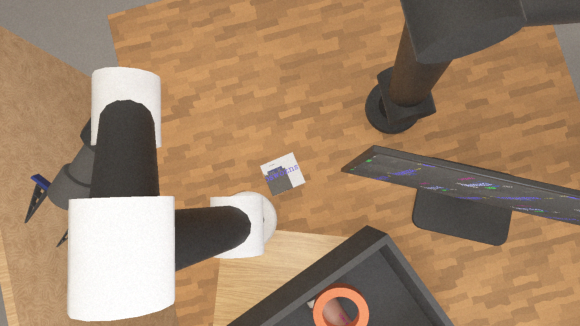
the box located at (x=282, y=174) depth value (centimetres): 89.4
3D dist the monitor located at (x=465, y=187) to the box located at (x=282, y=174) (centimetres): 41.5
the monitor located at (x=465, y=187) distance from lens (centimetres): 59.5
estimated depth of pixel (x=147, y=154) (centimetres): 48.8
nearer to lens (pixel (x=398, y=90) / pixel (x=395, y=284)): pixel (x=398, y=90)
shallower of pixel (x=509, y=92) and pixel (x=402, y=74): pixel (x=402, y=74)
